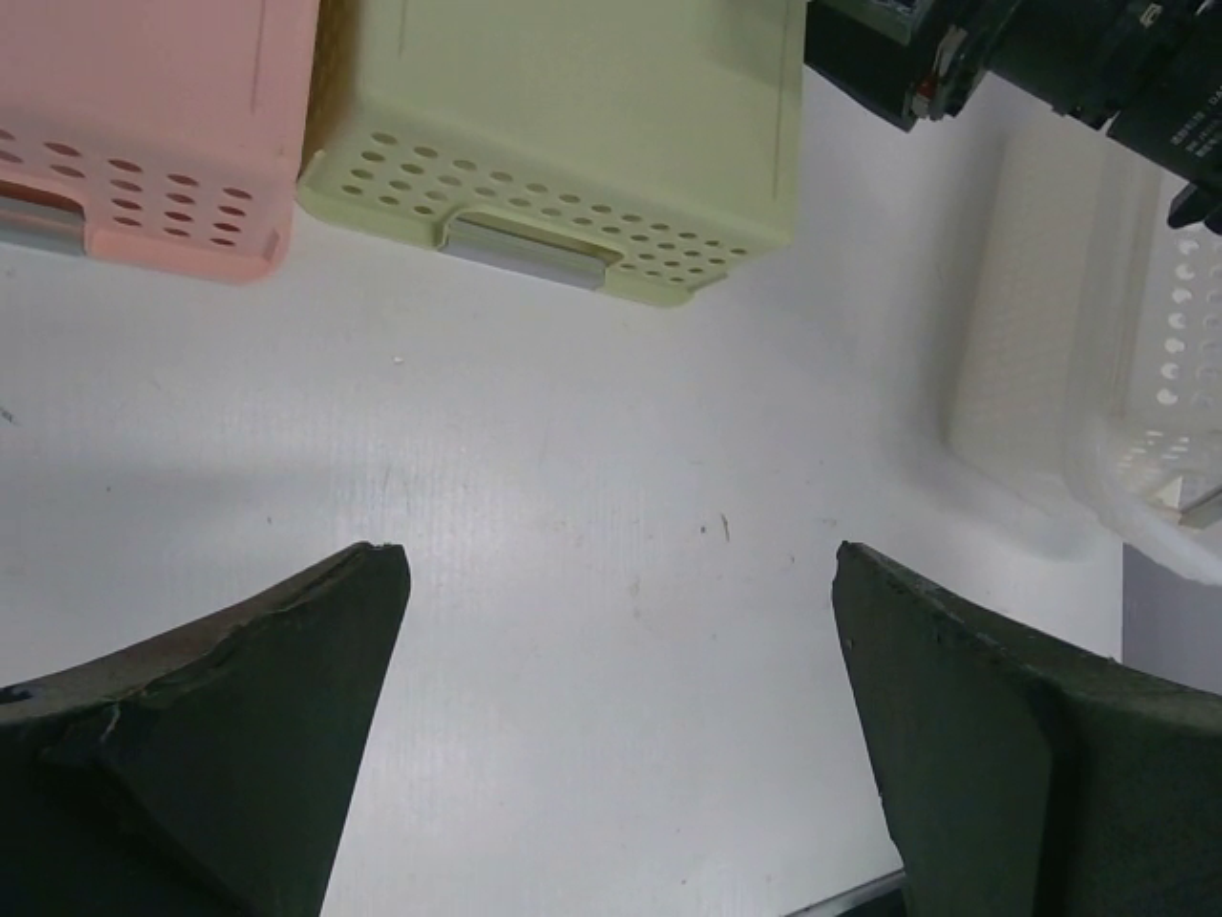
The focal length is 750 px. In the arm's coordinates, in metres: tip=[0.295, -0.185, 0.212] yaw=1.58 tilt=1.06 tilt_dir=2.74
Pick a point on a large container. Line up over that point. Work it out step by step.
Large container: pixel (596, 144)
Spot straight below the gripper: (350, 530)
Error right in the picture ≈ 0.063 m
Error up in the picture ≈ 0.144 m
Picture right, in the arm's axes = (cos(yaw), sin(yaw)) = (cos(1.58), sin(1.58)) = (-0.009, 1.000)
Picture up, in the arm's axes = (-sin(yaw), cos(yaw)) = (-1.000, -0.009)
Move = error right * picture right + error up * picture up = 0.063 * (-0.009, 1.000) + 0.144 * (-1.000, -0.009) = (-0.145, 0.062) m
Target = tip + move = (0.295, -0.185) + (-0.145, 0.062) = (0.150, -0.123) m
Distance to move = sqrt((-0.145)^2 + 0.062^2) = 0.158 m
Lined up before moving (within 0.02 m)? 0.158 >= 0.02, so no
